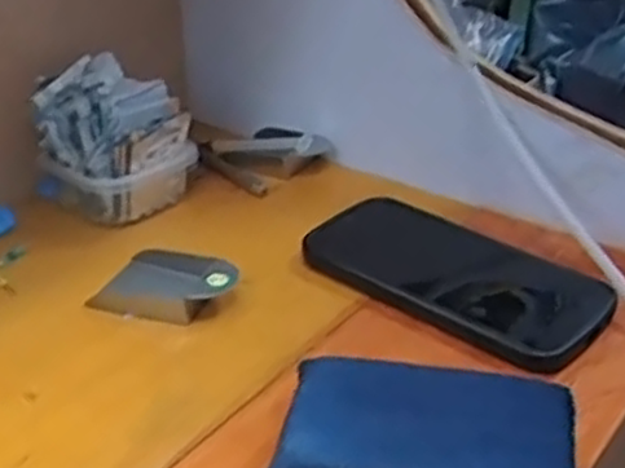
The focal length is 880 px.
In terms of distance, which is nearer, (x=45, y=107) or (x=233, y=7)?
(x=45, y=107)

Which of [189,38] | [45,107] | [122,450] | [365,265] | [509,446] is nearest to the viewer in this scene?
[509,446]

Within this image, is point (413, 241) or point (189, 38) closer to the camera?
point (413, 241)

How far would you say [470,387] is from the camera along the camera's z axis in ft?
1.187

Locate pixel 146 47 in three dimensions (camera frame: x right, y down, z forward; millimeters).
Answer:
(-117, -132, 624)

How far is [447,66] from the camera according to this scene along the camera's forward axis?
20.38 inches

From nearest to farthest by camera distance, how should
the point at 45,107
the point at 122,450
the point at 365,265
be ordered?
the point at 122,450
the point at 45,107
the point at 365,265

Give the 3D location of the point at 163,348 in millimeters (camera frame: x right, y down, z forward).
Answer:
(-73, 56, 433)

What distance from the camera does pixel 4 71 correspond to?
56.2cm

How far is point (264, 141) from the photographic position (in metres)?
0.610

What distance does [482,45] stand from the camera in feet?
1.941

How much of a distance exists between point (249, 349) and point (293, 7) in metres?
0.254

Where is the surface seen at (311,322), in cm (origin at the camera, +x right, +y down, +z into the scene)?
(-0.1, 4.5, 45.0)

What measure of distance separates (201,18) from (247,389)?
325mm

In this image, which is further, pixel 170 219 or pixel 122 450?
pixel 170 219

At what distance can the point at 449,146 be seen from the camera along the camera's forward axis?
544mm

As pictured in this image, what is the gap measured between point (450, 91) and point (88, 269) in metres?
0.233

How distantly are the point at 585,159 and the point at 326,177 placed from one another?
173mm

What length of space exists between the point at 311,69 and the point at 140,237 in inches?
6.73

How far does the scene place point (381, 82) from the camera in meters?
0.564

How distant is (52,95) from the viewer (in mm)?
514

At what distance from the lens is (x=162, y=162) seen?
0.534 meters

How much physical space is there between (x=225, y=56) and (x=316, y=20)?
94mm
